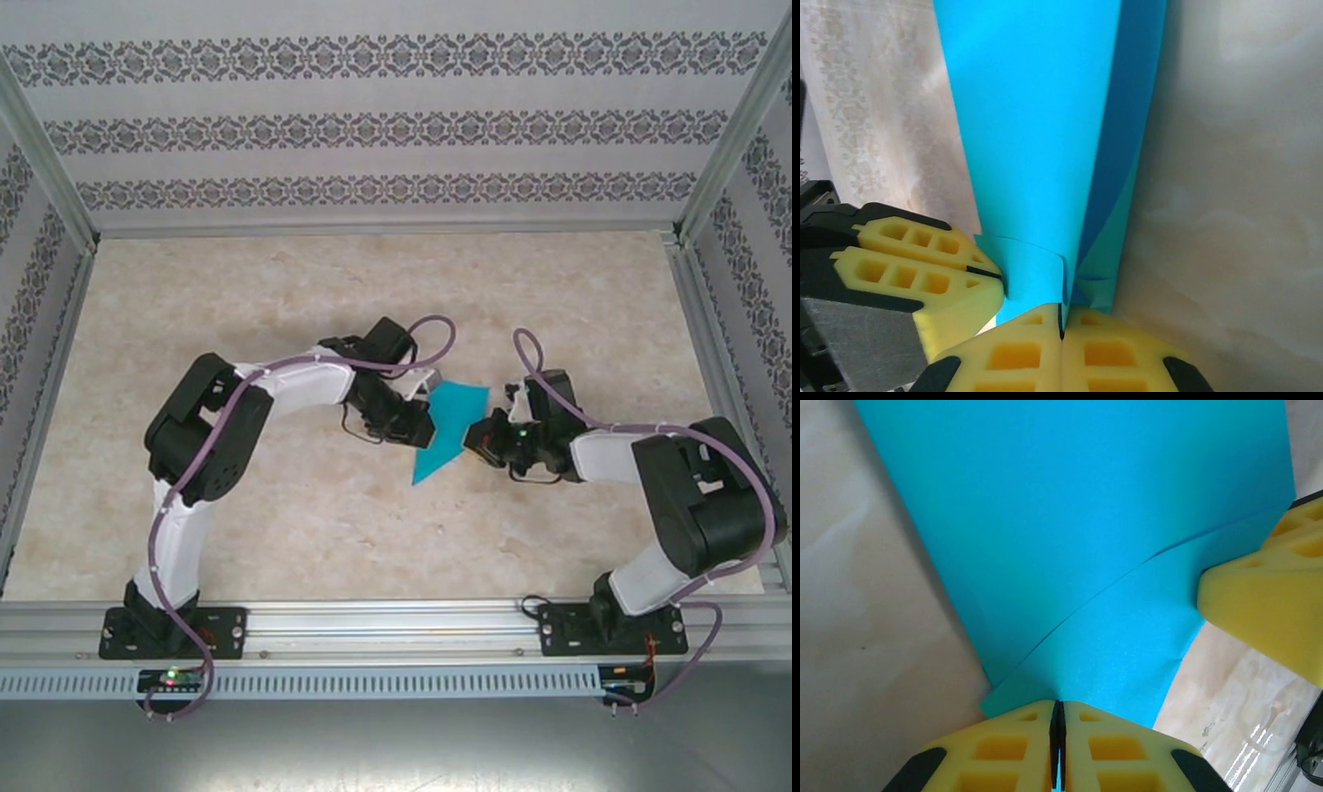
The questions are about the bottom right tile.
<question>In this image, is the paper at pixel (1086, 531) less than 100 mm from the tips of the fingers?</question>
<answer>yes</answer>
